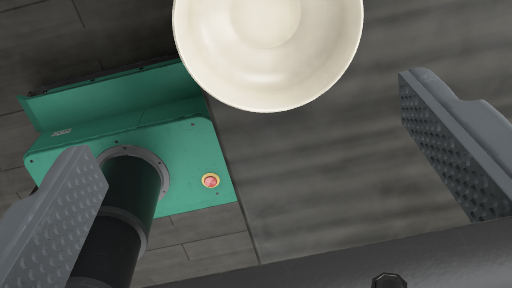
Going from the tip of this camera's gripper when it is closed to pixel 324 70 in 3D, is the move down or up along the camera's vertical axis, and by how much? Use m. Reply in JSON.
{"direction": "up", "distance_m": 0.060}

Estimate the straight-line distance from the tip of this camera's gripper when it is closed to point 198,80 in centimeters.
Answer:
21.1

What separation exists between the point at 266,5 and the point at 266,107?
0.09m

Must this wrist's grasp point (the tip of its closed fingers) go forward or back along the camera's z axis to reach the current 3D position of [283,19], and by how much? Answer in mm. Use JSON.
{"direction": "forward", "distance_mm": 221}

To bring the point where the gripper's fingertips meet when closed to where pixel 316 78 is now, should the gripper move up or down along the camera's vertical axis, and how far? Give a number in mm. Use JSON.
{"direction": "up", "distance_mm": 53}

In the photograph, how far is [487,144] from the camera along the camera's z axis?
0.10m

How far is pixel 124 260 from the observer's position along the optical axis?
2.636 feet

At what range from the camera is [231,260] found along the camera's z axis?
5.230 feet

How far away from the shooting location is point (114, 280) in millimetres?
754

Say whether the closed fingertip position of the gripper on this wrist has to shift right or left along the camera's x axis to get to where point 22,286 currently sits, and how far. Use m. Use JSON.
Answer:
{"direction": "left", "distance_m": 0.053}

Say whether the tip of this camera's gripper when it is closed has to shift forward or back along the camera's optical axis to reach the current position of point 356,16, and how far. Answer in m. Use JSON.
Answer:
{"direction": "forward", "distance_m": 0.181}

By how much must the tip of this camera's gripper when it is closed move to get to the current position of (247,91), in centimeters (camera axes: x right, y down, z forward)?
(-0.3, -4.3, 22.8)

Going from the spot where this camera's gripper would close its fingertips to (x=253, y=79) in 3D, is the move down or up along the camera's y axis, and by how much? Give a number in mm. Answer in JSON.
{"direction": "up", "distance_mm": 55}

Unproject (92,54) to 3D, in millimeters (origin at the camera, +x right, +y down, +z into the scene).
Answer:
(-451, -247, 1167)

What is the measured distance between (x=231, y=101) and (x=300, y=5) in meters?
0.10

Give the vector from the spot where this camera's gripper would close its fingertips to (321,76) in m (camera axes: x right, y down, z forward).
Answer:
(0.061, -0.055, 0.216)

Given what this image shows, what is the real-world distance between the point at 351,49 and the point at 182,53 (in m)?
0.14

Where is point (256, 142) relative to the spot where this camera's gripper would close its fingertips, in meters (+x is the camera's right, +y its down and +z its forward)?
(0.005, 0.003, 0.293)

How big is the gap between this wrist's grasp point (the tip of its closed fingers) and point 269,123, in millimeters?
283

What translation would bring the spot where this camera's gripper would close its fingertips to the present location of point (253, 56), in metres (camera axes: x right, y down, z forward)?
(0.002, -0.076, 0.233)
